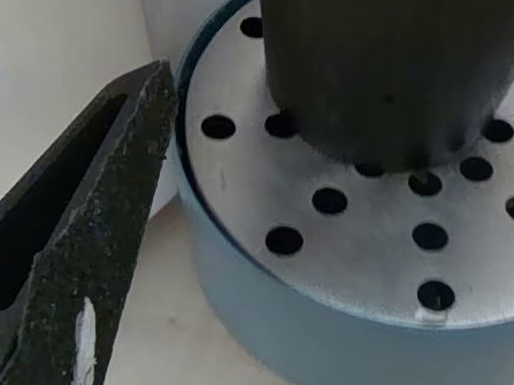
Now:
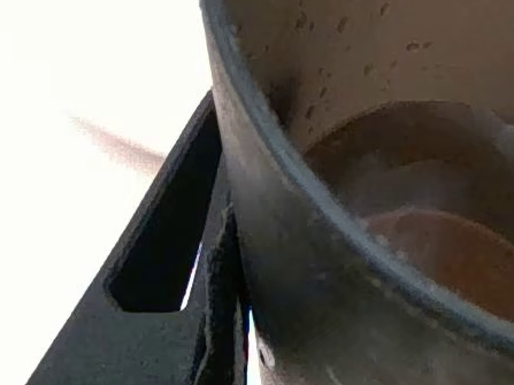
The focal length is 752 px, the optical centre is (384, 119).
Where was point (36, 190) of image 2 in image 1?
out of view
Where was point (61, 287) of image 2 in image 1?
out of view
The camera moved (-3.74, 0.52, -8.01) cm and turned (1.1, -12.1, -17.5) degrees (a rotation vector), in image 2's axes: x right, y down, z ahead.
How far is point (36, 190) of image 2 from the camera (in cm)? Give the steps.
Same point in image 1: out of view, so can't triangulate
Estimated depth ≈ 29.4 cm
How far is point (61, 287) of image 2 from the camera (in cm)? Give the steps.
Same point in image 1: out of view, so can't triangulate
Estimated depth ≈ 27.0 cm
